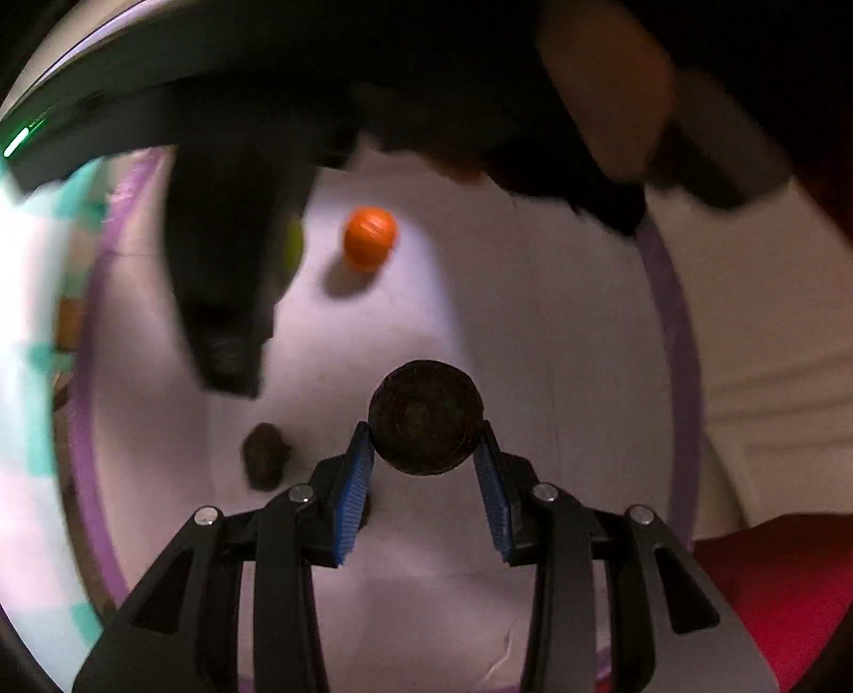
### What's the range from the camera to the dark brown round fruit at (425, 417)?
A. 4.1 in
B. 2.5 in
A. 4.1 in

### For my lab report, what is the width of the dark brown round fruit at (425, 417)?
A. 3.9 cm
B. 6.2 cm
A. 3.9 cm

